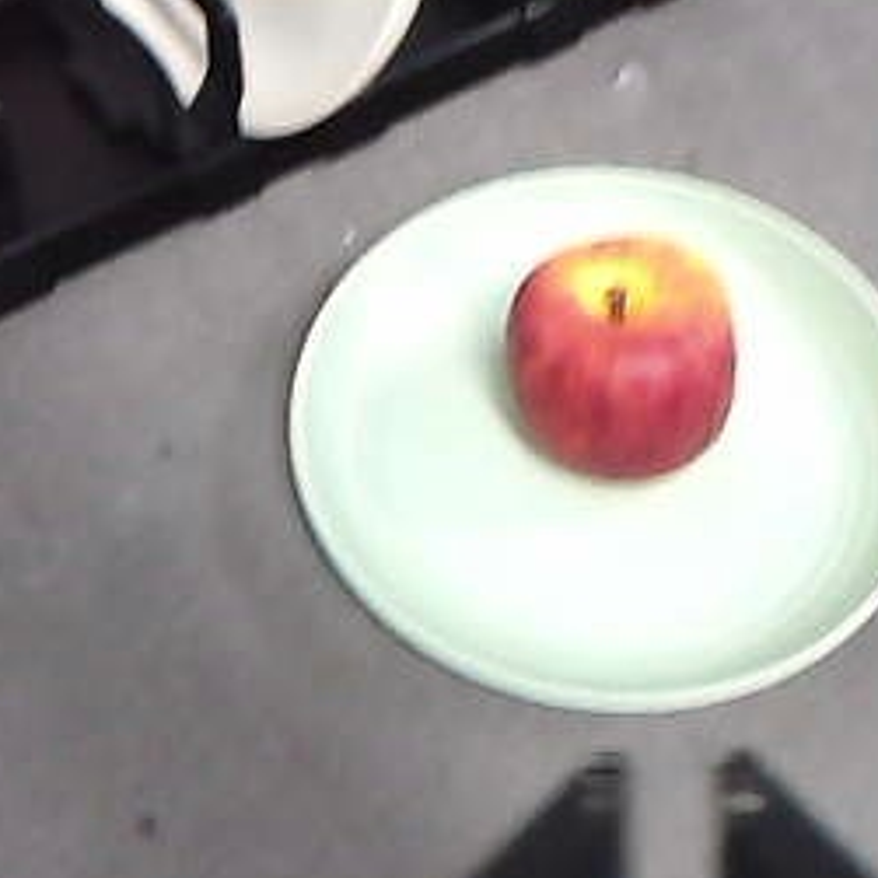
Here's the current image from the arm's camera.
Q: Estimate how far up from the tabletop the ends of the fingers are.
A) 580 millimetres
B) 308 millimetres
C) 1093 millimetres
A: B)
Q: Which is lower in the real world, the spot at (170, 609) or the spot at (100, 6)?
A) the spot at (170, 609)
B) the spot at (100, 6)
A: A)
